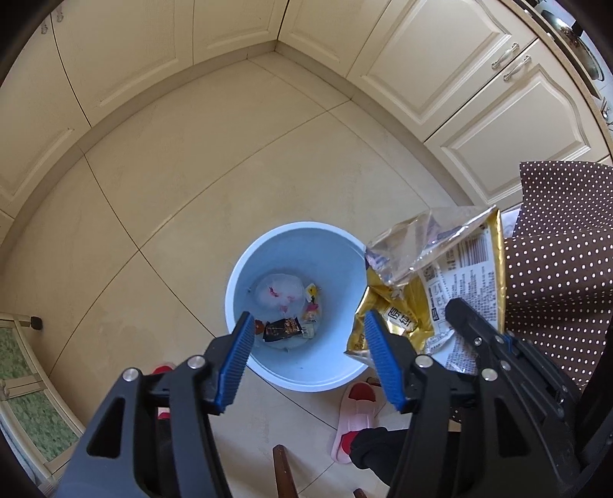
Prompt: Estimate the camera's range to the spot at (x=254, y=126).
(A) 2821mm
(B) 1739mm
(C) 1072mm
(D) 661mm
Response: (D)

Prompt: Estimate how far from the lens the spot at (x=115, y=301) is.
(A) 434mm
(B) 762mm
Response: (A)

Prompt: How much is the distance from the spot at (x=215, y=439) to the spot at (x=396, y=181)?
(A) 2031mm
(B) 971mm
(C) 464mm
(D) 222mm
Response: (B)

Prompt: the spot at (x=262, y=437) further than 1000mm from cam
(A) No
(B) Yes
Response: (A)

